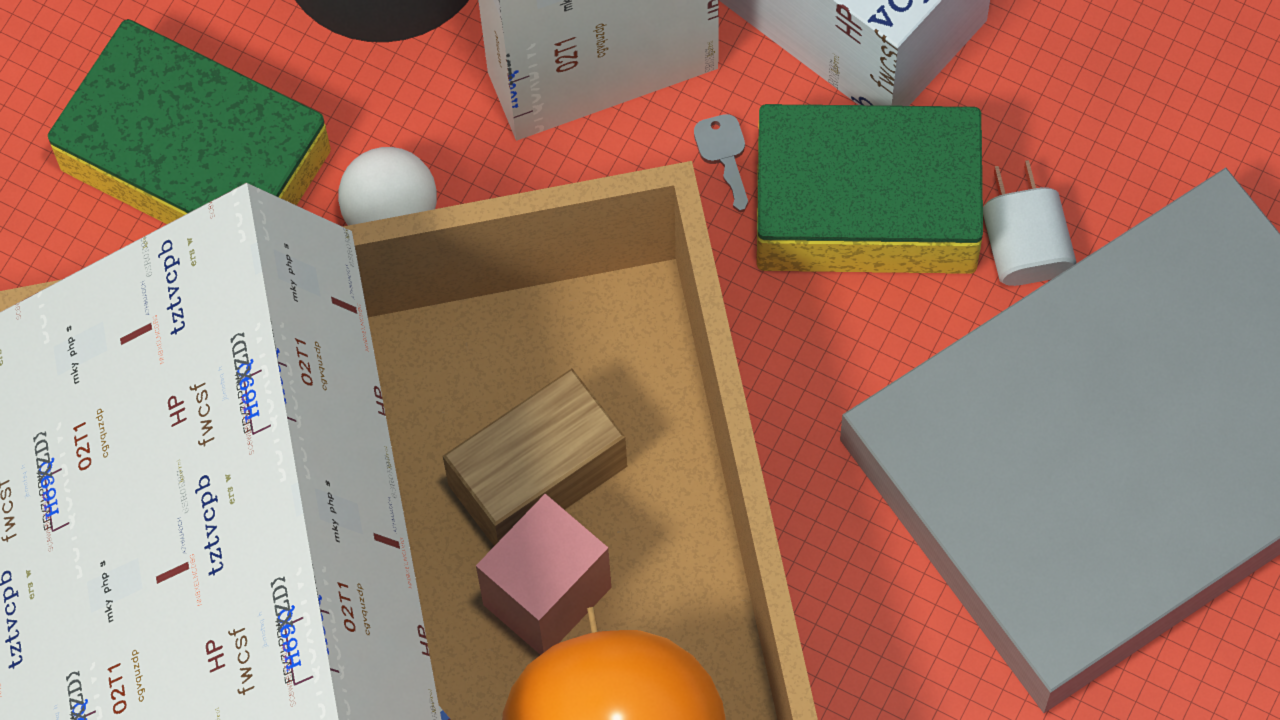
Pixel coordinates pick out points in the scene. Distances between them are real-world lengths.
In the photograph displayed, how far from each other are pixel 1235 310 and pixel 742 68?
0.757 feet

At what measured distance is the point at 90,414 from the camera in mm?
1278

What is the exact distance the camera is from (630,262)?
4.718ft

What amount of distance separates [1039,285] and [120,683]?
0.423 meters

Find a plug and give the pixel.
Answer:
(1028, 233)

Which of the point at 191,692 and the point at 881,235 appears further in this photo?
the point at 881,235

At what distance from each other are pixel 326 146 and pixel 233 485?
10.29 inches

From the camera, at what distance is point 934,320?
143.5 cm

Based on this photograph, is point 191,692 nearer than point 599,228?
Yes

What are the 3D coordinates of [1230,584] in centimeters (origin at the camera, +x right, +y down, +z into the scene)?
(23.0, 8.7, 138.4)

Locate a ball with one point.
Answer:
[385,186]

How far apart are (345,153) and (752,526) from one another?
0.262 meters

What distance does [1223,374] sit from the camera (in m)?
1.392

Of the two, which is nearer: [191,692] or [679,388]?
[191,692]

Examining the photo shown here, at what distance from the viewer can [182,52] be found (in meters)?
1.450

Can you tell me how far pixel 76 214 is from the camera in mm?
1459

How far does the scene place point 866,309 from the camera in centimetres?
143.7

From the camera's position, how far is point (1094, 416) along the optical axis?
138.6cm

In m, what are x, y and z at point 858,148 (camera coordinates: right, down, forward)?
(0.087, -0.085, 1.422)
